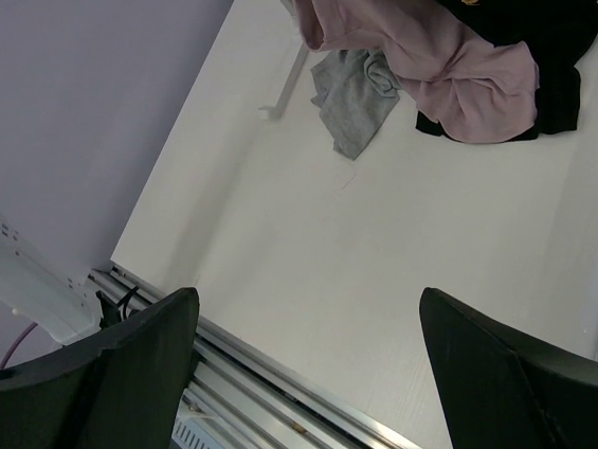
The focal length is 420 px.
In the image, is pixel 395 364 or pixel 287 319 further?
pixel 287 319

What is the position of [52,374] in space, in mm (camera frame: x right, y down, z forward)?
(-43, 26, 73)

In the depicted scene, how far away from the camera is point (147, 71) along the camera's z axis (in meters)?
0.873

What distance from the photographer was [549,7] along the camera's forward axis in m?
0.423

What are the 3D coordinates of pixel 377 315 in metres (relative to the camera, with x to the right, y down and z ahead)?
(0.089, 0.103, 0.466)

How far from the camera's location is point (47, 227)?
800mm

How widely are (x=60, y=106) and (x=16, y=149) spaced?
0.109 meters

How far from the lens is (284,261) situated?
0.576 meters

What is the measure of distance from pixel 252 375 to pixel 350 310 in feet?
0.578

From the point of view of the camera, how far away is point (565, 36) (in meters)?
0.423

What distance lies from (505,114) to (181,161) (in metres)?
0.591

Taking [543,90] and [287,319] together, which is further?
[287,319]

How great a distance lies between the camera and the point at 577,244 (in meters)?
0.372

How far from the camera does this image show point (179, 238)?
739 millimetres

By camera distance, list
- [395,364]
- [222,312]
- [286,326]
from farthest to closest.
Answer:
[222,312] → [286,326] → [395,364]

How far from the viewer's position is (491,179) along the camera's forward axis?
1.453 feet

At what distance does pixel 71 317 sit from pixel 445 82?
54.0 cm

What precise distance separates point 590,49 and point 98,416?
1.769 feet

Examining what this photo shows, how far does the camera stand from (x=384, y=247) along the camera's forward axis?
1.610 ft

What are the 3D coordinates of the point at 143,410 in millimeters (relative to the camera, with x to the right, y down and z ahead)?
(-38, 45, 99)

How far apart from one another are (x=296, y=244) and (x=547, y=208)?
30.7 cm

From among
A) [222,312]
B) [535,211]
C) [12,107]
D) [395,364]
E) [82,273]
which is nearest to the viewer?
[535,211]

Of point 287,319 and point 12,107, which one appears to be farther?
point 12,107
